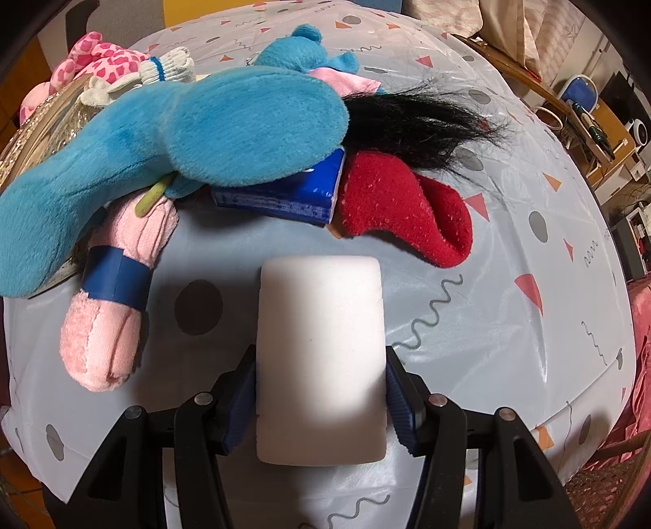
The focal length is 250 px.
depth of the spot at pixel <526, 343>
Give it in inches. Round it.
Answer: 6 inches
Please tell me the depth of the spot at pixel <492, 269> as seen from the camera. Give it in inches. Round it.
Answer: 6 inches
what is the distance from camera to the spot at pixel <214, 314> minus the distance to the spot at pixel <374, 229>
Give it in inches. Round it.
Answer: -1 inch
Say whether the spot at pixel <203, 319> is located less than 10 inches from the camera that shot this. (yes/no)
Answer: Yes
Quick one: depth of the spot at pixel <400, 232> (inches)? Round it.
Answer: 6 inches
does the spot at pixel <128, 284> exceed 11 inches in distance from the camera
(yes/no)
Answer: No
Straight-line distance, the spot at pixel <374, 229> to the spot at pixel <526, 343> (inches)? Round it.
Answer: 6 inches
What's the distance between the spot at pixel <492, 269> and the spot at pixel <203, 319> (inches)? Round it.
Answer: 8 inches
